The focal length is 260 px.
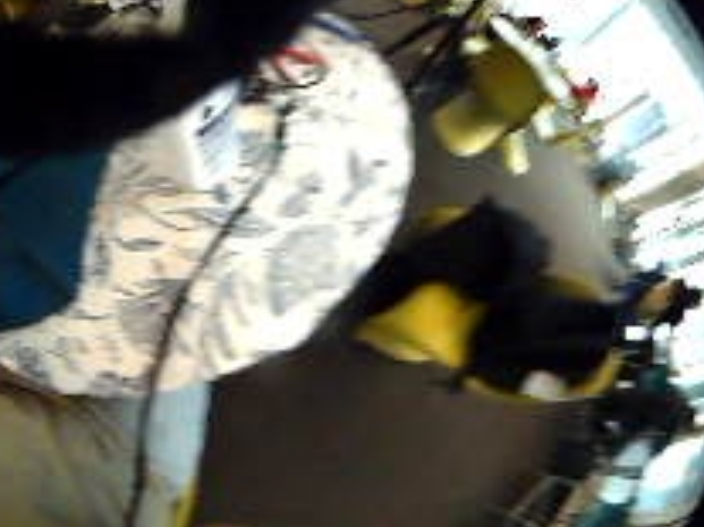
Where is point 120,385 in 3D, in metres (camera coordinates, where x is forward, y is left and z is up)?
(0.173, 0.227, -0.127)

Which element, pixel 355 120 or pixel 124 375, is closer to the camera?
pixel 124 375

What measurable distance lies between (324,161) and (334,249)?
4.74 inches

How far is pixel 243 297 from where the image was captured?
24.6 centimetres

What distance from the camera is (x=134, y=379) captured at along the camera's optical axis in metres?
0.18

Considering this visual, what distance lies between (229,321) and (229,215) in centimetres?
11.6

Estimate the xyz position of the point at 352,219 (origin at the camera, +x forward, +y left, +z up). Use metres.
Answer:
(0.316, -0.001, 0.054)

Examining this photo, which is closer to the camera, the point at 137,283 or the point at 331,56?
the point at 137,283

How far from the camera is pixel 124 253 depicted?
0.657ft

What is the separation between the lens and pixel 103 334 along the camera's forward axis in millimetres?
175

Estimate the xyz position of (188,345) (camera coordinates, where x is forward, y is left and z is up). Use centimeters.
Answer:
(21.4, 15.9, -8.3)

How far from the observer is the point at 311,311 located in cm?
27.3

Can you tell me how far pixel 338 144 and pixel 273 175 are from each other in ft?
0.35

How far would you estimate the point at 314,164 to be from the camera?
314mm

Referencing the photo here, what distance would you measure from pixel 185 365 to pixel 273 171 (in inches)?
9.41

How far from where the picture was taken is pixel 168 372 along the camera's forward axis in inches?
7.85

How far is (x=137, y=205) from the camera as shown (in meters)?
0.22

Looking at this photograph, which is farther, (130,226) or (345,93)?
(345,93)

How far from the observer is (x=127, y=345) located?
0.608ft

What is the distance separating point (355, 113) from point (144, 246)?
345 millimetres

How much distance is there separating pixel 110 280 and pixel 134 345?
0.243 feet
